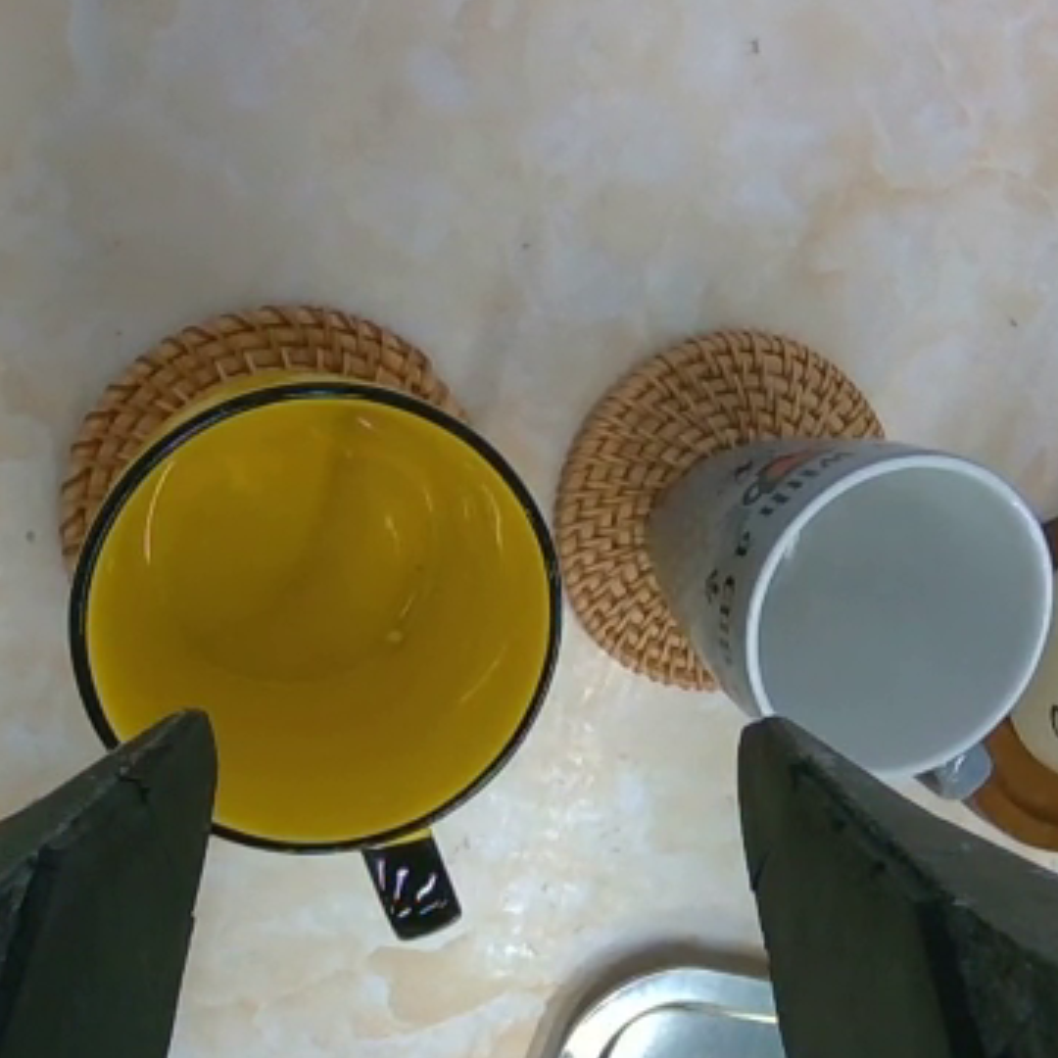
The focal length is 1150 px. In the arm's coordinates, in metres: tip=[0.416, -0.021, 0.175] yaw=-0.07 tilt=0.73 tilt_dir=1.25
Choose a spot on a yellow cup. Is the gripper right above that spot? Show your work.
Yellow cup: at (321, 568)
Spot straight below the gripper: (359, 581)
Gap right in the picture ~ -0.009 m
Gap up in the picture ~ 0.003 m
Picture right, in the arm's axes = (cos(yaw), sin(yaw)) = (cos(-0.07), sin(-0.07)) = (0.998, -0.070)
Picture up, in the arm's axes = (-sin(yaw), cos(yaw)) = (0.070, 0.998)
Move = gap right * picture right + gap up * picture up = -0.009 * (0.998, -0.070) + 0.003 * (0.070, 0.998) = (-0.009, 0.004) m
New position = tip + move = (0.416, -0.021) + (-0.009, 0.004) = (0.407, -0.017) m
Distance to move = sqrt((-0.009)**2 + 0.004**2) = 0.010 m
Lined up (within 0.02 m)? 0.010 < 0.02, so yes
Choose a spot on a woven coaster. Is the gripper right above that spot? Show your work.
Woven coaster: at (721, 392)
Spot straight below the gripper: (359, 581)
Gap right in the picture ~ 0.099 m
Gap up in the picture ~ 0.047 m
Picture right, in the arm's axes = (cos(yaw), sin(yaw)) = (cos(-0.07), sin(-0.07)) = (0.998, -0.070)
Picture up, in the arm's axes = (-sin(yaw), cos(yaw)) = (0.070, 0.998)
Move = gap right * picture right + gap up * picture up = 0.099 * (0.998, -0.070) + 0.047 * (0.070, 0.998) = (0.102, 0.040) m
New position = tip + move = (0.416, -0.021) + (0.102, 0.040) = (0.518, 0.019) m
Distance to move = sqrt(0.102**2 + 0.040**2) = 0.110 m
Lined up (within 0.02 m)? 0.110 >= 0.02, so no
